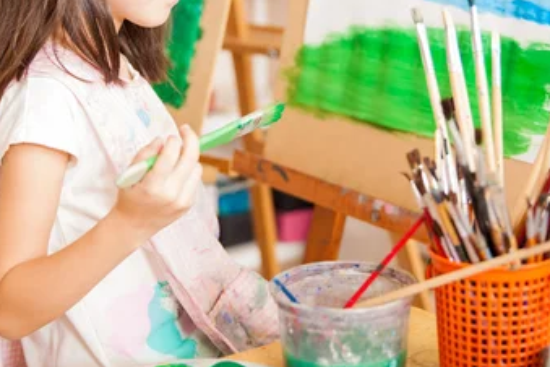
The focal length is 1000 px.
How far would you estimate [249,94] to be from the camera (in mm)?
2505

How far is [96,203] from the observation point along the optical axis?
1182 mm

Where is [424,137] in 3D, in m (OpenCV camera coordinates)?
(0.22, -0.07, 1.49)

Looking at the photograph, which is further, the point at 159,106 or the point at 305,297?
the point at 159,106

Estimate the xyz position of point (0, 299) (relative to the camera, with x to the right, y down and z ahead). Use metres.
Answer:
(-0.28, 0.12, 1.03)

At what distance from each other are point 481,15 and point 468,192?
566mm

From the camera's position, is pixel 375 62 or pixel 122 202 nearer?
pixel 122 202

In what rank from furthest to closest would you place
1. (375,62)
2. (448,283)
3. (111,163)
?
(375,62) > (111,163) > (448,283)

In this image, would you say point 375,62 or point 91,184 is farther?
point 375,62

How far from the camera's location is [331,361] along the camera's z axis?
3.11 feet

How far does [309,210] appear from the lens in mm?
3487

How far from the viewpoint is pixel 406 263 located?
203 centimetres

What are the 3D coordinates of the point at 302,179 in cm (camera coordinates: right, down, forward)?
(5, -1, 167)

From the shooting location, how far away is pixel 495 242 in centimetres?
90

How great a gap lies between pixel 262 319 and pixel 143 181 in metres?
0.42

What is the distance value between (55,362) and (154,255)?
0.57 feet

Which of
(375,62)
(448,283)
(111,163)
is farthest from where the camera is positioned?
(375,62)

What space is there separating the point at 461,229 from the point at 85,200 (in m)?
0.48

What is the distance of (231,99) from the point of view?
3.43 m

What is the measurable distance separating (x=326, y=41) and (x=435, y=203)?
779 mm

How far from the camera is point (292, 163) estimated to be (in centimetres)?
170

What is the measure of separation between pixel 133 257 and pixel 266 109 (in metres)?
0.36

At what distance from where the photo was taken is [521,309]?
91 centimetres
